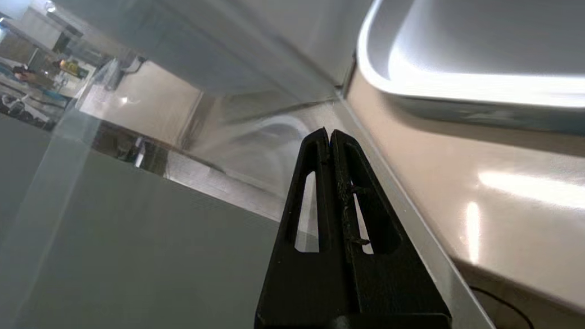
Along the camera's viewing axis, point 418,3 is 18 in out.
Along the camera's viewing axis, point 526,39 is 14 in out.
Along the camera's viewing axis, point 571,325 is 11 in out.
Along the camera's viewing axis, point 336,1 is 18 in out.
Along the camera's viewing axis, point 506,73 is 14 in out.
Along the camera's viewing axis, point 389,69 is 17 in out.
